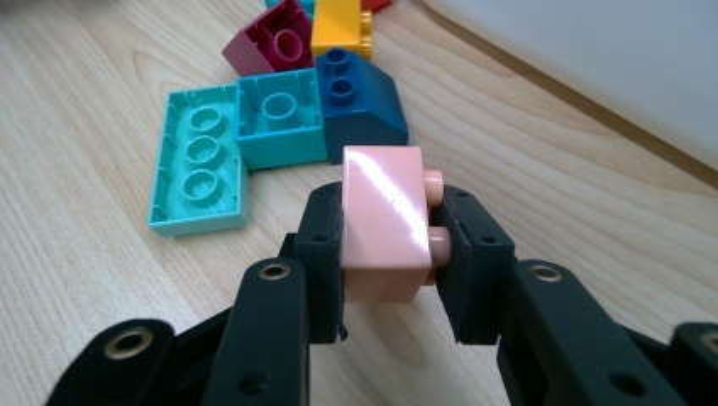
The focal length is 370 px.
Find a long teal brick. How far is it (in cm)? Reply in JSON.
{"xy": [198, 170], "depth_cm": 13.6}
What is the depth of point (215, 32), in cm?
19.5
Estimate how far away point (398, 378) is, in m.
0.110
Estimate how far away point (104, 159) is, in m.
0.156
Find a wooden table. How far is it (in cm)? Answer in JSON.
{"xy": [83, 254], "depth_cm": 13.4}
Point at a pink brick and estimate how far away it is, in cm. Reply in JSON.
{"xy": [385, 224], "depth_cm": 8.6}
